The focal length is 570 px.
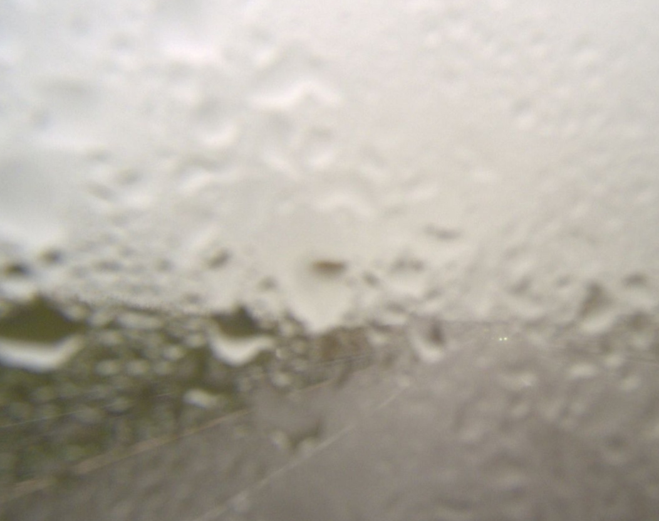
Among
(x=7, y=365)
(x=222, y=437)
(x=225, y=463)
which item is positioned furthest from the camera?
(x=7, y=365)

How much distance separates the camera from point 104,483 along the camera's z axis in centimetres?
738

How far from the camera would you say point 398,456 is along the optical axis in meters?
7.57

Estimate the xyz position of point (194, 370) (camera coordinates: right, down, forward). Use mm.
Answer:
(-4364, 3876, 20742)

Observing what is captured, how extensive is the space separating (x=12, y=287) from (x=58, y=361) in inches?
134

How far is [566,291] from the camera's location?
11.4 ft

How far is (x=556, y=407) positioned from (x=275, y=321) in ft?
92.4

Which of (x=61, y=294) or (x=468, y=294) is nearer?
(x=468, y=294)

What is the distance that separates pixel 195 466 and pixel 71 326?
1233cm

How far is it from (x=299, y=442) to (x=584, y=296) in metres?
6.89

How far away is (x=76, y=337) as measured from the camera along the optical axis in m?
18.8

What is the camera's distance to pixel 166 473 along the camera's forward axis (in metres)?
7.82

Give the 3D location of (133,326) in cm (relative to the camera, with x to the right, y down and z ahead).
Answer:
(-672, 253, 2247)

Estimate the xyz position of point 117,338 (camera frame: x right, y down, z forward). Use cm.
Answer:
(-660, 271, 2046)

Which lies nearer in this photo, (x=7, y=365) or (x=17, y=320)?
(x=7, y=365)

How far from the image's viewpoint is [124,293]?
24641 millimetres

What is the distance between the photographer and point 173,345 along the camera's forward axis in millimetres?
22788

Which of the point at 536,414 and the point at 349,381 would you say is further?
the point at 349,381

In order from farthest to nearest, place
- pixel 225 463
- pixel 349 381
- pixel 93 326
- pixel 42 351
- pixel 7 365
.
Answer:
pixel 349 381 > pixel 93 326 > pixel 42 351 > pixel 7 365 > pixel 225 463

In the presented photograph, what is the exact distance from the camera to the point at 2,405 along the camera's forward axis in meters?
12.6

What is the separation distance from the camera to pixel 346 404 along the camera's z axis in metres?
14.3

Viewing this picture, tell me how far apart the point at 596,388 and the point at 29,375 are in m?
14.1

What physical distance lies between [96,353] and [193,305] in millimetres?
12337
